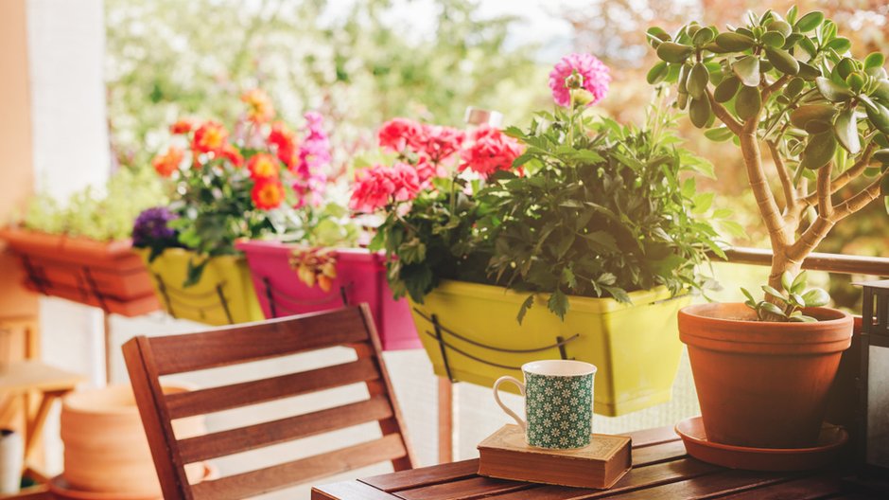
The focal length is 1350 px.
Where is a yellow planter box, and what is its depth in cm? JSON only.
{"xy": [543, 336], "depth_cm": 174.3}
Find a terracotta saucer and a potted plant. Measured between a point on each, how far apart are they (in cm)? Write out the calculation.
Terracotta saucer: at (762, 455), depth ≈ 150.7 cm
Potted plant: at (549, 245), depth ≈ 169.7 cm
Offset across the image ≈ 32.5 cm
Depth offset = 169.7 − 150.7 = 19.0 cm
Distance = √(offset across the image² + depth offset²) = √(32.5² + 19.0²) = 37.6 cm
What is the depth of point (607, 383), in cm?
168.9
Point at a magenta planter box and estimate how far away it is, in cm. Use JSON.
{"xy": [342, 290], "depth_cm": 211.6}
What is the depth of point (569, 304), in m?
1.674
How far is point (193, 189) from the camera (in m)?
2.487
